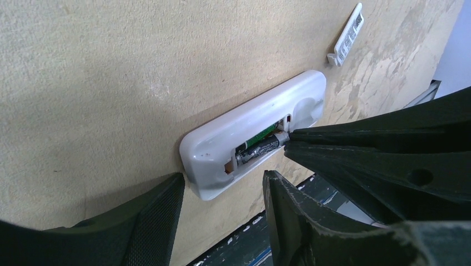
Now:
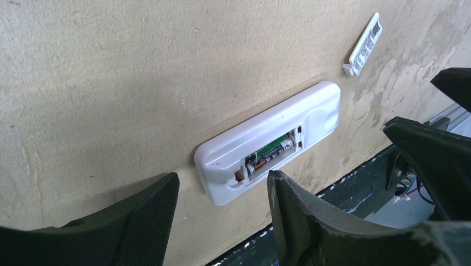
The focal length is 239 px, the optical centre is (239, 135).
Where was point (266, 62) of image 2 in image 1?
[256, 46]
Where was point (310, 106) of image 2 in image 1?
[299, 94]
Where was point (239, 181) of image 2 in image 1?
[228, 173]
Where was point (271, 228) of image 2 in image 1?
[254, 222]
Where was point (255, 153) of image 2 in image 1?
[245, 143]
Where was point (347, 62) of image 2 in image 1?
[332, 52]
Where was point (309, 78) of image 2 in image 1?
[296, 66]
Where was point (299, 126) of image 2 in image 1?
[289, 115]
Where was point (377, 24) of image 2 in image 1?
[359, 15]
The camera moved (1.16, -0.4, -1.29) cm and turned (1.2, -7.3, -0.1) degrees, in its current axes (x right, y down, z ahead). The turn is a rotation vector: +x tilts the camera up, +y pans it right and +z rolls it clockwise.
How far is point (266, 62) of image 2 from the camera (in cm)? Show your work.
Match in image 1: (256, 46)
Lens distortion: small
Corrected for the turn = (256, 46) rotated by (-1.2, 7.3, 0.1) degrees = (287, 50)
Shift in x = 287 − 266 = 21 px
Pixels from centre = 287 − 239 = 48 px
Depth = (focal length × move right − pixels from centre × move ahead) / shift = (239 × 1.16 − 48 × (-1.29)) / 21 = (277.24 − (-61.92)) / 21 = 339.16 / 21 = 16.2 cm
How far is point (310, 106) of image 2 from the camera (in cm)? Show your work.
Match in image 1: (299, 94)
Lens distortion: small
Corrected for the turn = (299, 94) rotated by (-1.2, 7.3, 0.1) degrees = (332, 98)
Shift in x = 332 − 310 = 22 px
Pixels from centre = 332 − 239 = 93 px
Depth = (focal length × move right − pixels from centre × move ahead) / shift = (239 × 1.16 − 93 × (-1.29)) / 22 = (277.24 − (-119.97)) / 22 = 397.21 / 22 = 18.1 cm
